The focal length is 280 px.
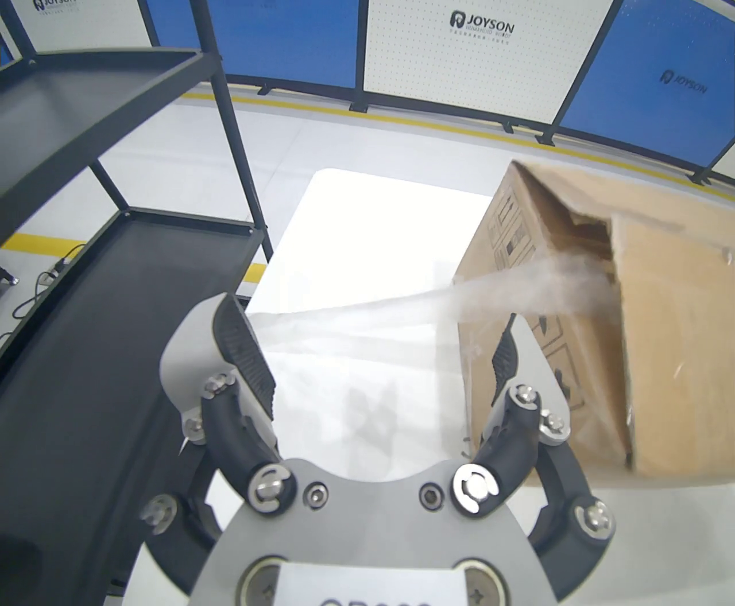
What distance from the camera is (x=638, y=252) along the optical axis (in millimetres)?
127

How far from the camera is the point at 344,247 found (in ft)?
1.24

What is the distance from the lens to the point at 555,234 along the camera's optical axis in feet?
0.60

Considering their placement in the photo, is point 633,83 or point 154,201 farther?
point 633,83

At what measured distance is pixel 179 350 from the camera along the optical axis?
0.08 m

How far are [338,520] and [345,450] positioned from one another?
20.5 cm

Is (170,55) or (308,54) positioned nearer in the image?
(170,55)

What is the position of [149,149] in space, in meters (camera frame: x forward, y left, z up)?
(1.507, 1.311, 0.894)

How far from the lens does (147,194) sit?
1292mm

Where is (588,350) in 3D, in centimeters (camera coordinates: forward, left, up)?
(13.6, -10.9, -2.4)

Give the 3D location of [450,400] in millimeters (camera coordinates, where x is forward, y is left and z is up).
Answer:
(275, -77, -98)

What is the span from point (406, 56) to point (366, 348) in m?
2.29

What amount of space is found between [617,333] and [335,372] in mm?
226

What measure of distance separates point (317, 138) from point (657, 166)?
9.048 feet

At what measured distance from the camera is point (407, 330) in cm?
31.5

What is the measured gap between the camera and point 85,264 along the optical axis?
57.6 cm

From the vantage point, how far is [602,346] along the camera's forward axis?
135 millimetres

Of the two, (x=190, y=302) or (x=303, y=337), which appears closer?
(x=303, y=337)

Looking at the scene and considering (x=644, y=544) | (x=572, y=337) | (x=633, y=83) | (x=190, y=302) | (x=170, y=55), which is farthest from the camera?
(x=633, y=83)

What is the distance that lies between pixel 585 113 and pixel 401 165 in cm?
149.3

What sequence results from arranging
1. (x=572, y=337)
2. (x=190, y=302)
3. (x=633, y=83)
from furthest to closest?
(x=633, y=83) > (x=190, y=302) > (x=572, y=337)

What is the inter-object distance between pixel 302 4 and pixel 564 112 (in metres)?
1.93

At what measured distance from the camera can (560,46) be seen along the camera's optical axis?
5.232 ft
